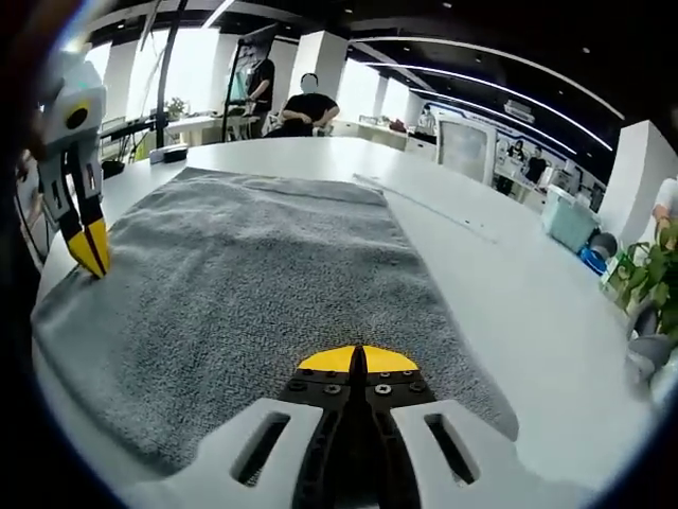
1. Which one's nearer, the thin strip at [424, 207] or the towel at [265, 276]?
towel
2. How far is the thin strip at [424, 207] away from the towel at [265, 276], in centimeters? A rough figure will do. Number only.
28
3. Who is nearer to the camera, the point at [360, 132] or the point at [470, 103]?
point at [360, 132]
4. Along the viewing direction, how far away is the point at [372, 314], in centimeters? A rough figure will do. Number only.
14
